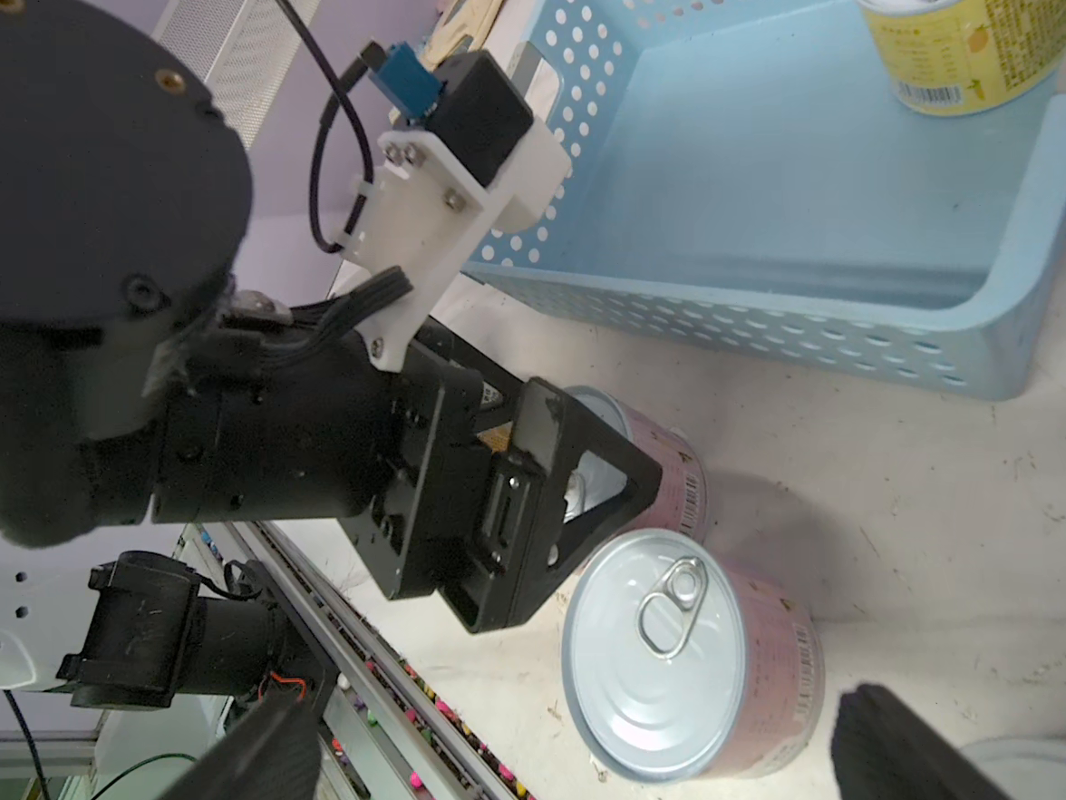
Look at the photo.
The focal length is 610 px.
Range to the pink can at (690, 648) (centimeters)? approximately 20.0cm
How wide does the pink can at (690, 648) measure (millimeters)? approximately 93mm
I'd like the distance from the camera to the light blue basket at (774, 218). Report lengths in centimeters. approximately 30.8cm
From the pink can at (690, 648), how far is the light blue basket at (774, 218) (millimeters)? approximately 201mm
